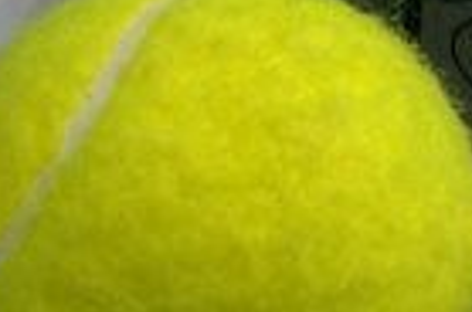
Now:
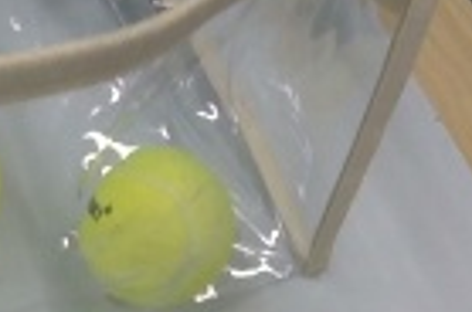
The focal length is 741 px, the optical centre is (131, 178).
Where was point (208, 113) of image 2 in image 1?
out of view
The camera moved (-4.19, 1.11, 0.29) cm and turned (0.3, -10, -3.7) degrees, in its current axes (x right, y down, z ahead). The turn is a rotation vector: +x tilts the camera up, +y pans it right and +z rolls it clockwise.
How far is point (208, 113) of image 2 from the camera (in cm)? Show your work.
In image 1: out of view, so can't triangulate
Estimated depth ~ 39.3 cm
